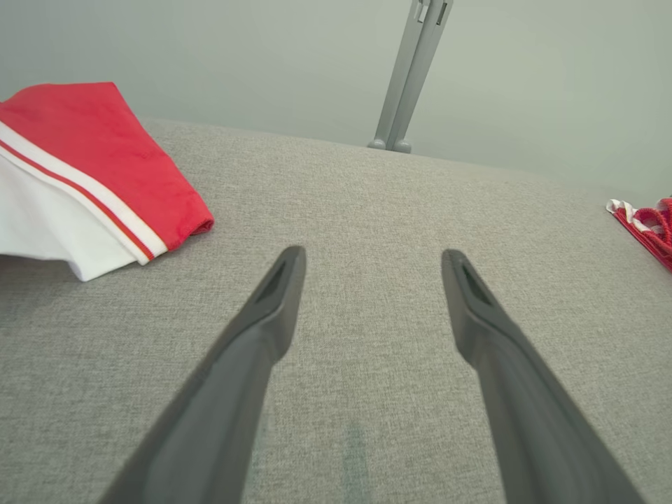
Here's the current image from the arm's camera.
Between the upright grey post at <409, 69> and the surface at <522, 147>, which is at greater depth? the surface at <522, 147>
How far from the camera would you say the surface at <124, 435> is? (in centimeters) 13.5 centimeters
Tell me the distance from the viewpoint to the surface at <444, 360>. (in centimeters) 18.6 centimeters
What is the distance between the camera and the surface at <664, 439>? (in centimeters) 17.4 centimeters
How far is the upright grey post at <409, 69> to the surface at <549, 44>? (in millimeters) 290 millimeters
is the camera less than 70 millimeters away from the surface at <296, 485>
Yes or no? no
